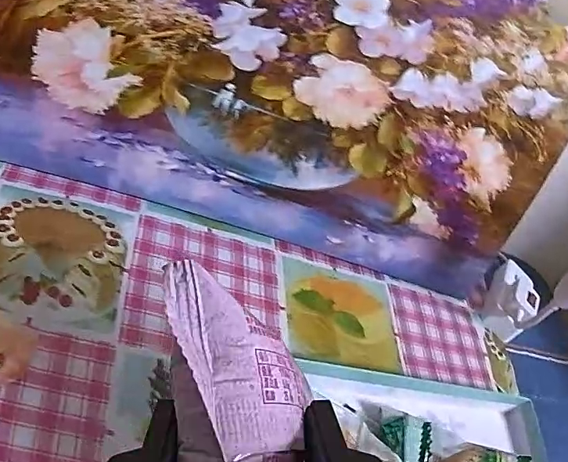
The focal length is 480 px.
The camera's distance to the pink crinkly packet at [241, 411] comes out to 10.1 cm.
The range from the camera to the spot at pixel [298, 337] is 37.8 cm.
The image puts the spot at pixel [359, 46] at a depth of 36.1 cm.
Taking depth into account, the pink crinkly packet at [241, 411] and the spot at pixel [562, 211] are 65.1 cm apart.
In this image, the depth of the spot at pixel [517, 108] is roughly 40.7 cm.
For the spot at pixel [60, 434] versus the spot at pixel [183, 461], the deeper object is the spot at pixel [60, 434].
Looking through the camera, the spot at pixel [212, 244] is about 40.1 cm away.
